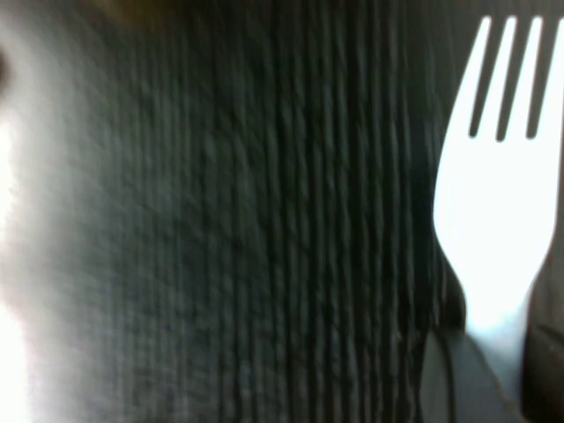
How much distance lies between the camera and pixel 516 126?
0.470 feet

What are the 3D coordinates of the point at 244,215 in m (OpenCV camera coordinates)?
(-0.010, -0.002, 0.153)

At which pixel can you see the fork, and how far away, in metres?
[493,229], 0.142 metres

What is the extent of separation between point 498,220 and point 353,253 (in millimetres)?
39

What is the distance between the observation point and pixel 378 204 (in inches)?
5.89

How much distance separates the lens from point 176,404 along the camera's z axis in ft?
0.52

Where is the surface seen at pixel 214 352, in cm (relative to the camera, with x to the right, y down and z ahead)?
(-1.9, 3.8, 15.6)

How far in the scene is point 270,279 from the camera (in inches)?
6.05

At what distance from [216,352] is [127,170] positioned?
5.9cm

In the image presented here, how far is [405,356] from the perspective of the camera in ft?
0.50

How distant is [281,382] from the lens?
0.508 ft

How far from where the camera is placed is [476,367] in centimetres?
9.6

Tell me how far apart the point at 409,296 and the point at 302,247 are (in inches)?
1.29

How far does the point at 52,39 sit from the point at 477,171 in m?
0.12

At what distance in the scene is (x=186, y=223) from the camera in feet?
0.51
